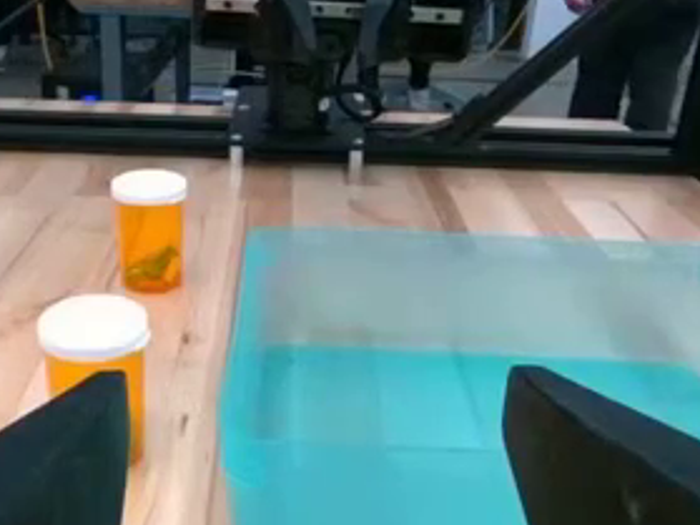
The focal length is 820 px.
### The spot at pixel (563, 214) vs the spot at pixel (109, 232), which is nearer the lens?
The spot at pixel (109, 232)

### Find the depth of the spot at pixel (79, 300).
34.5 cm

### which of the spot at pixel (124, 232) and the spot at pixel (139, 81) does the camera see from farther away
The spot at pixel (139, 81)

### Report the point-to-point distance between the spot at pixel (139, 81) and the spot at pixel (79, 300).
188.5 cm

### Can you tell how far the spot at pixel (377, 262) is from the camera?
41.5 cm

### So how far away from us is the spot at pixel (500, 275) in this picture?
43.5 cm

